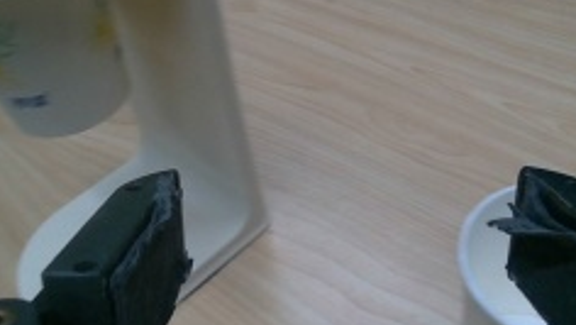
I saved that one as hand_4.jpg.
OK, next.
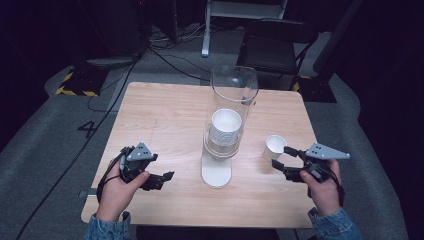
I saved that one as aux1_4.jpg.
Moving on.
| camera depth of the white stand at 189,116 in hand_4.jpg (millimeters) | 270 |
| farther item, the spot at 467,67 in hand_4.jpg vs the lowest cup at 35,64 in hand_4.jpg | spot at 467,67 in hand_4.jpg |
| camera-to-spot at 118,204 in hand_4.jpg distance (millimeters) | 86 |
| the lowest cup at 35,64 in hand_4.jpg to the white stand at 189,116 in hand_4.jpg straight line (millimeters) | 86 |
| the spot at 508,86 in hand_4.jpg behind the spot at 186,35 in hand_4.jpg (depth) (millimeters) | 150 |
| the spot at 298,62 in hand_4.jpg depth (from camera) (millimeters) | 429 |
